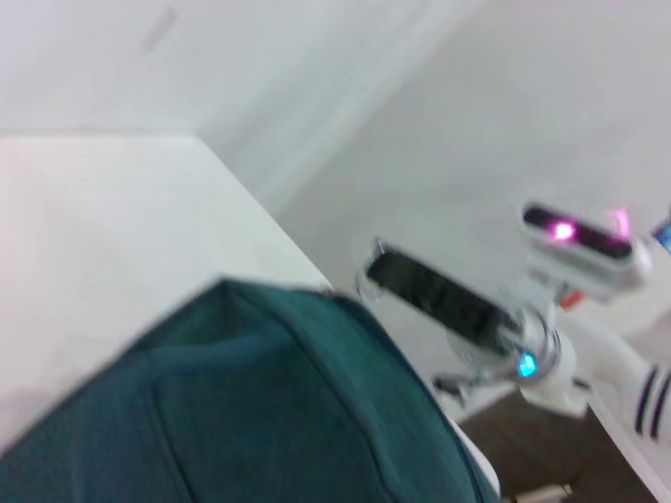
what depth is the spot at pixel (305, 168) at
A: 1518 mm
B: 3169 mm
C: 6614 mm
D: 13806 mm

A

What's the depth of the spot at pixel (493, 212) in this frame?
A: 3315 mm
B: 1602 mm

B

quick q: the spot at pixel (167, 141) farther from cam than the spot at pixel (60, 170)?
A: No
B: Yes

B

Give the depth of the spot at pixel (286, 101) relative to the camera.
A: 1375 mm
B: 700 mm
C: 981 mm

C

